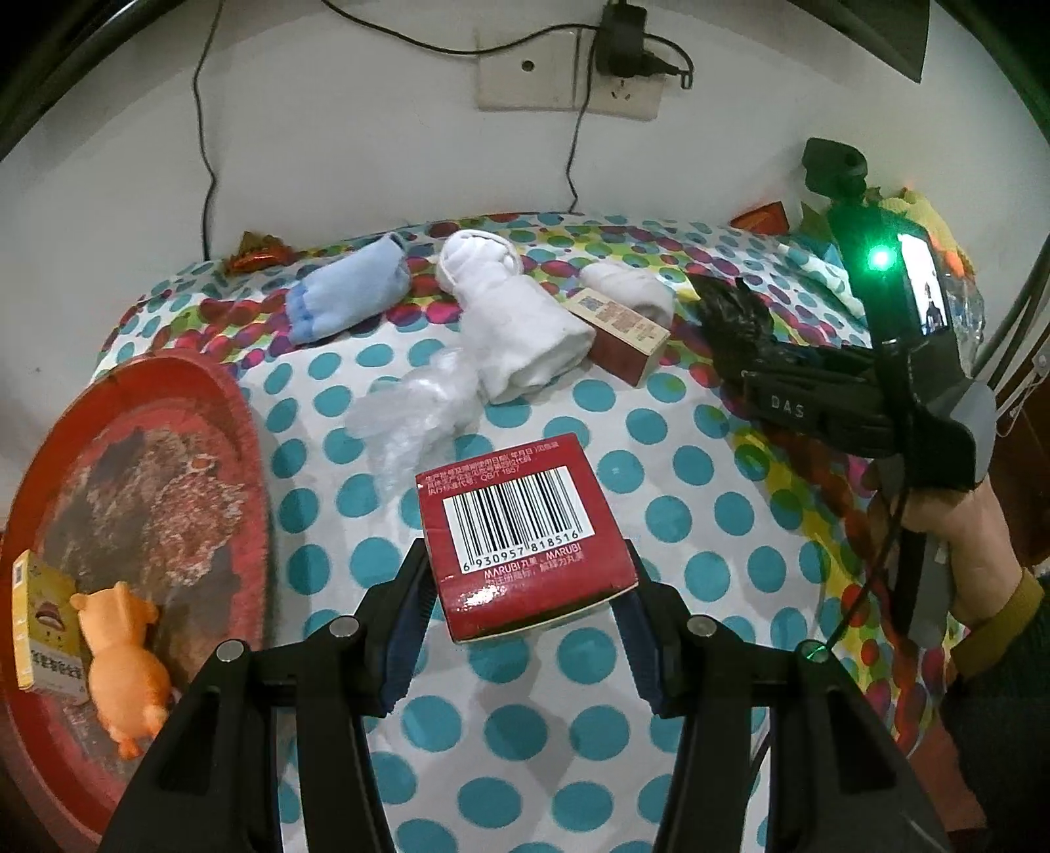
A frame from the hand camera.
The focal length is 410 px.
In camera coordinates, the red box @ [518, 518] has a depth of 9.3 cm.
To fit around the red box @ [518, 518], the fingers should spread 4.4 cm.
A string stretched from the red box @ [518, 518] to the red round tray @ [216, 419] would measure 22.6 cm.
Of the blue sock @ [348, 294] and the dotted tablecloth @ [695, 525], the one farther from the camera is the blue sock.
